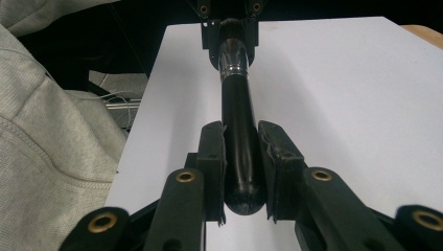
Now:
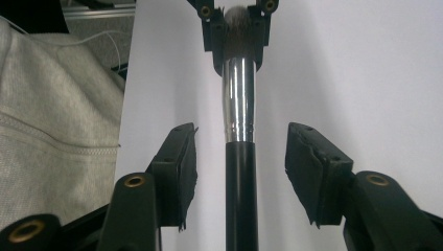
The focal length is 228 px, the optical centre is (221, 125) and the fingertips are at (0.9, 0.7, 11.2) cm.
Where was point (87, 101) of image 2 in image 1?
[93, 138]
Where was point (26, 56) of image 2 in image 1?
[51, 94]
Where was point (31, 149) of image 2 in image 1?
[30, 163]
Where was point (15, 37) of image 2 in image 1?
[46, 79]
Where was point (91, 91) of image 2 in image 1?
[99, 135]
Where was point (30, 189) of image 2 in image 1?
[13, 201]
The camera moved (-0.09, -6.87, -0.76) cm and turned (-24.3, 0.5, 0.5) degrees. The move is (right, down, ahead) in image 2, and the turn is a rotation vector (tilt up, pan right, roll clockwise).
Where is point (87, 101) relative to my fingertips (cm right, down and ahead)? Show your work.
In image 1: (93, 138)
Lens distortion: small
Corrected for the turn = (93, 138) rotated by (24.3, -0.5, -0.5) degrees = (81, 38)
Disparity in y = 38 - 101 = -63 px
Pixels from centre = 38 - 125 = -87 px
Depth = (focal length * move down - pixels from centre * move ahead) / disparity = (228 * (-6.87) - (-87) * (-0.76)) / (-63) = (-1566.36 - 66.12) / (-63) = -1632.48 / (-63) = 25.9 cm
Right of the camera = (x - centre x) * depth / focal length = (87 - 221) * 25.9 / 228 = -15.2 cm
Down from the camera = (y - centre y) * depth / focal length = (101 - 125) * 25.9 / 228 = -2.7 cm
From the fingertips = (right, down, depth) - fingertips = (-15.2, -2.7, 25.9) - (0.9, 0.7, 11.2) = (-16.1, -3.4, 14.7) cm
If I closed now, would that point be between the fingertips? no
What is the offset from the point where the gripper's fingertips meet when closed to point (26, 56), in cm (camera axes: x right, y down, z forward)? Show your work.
In image 1: (51, 94)
Lens distortion: small
Corrected for the turn = (51, 94) rotated by (24.3, -0.5, -0.5) degrees = (18, -16)
Disparity in y = -16 - 56 = -72 px
Pixels from centre = -16 - 125 = -141 px
Depth = (focal length * move down - pixels from centre * move ahead) / disparity = (228 * (-6.87) - (-141) * (-0.76)) / (-72) = (-1566.36 - 107.16) / (-72) = -1673.52 / (-72) = 23.2 cm
Right of the camera ≈ -20.0 cm
Down from the camera ≈ -7.1 cm
From the fingertips = (right, down, depth) - fingertips = (-20.0, -7.1, 23.2) - (0.9, 0.7, 11.2) = (-20.9, -7.8, 12.0) cm
If I closed now, would that point be between the fingertips? no
